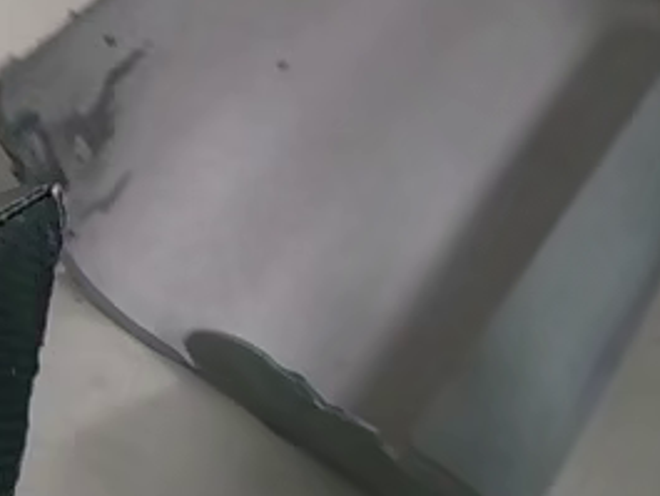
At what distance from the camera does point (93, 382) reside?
0.175 m

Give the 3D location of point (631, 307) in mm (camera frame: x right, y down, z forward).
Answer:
(50, 10, 165)

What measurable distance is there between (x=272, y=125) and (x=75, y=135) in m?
0.051

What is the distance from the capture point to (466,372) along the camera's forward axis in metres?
0.142

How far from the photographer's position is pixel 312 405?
0.142m

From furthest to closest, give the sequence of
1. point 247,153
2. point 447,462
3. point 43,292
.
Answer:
point 247,153, point 447,462, point 43,292

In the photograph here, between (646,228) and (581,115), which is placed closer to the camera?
(646,228)

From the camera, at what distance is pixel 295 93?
20.5cm

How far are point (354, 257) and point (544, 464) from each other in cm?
5.3

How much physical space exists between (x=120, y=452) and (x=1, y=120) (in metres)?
0.059

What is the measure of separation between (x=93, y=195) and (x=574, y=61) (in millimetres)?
106

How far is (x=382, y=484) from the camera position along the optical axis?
0.152 metres

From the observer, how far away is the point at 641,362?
178 millimetres

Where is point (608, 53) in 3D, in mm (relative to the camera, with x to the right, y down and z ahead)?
(61, -42, 211)

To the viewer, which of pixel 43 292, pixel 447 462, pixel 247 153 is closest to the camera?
pixel 43 292

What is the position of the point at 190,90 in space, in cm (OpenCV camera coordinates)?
(-2.7, -3.0, 18.8)

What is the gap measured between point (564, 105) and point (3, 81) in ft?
0.377

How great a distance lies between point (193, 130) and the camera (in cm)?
19.7

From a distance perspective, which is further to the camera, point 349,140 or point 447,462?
point 349,140

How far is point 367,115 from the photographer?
20.3cm

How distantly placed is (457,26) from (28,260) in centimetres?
14.5

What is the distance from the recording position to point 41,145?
153mm
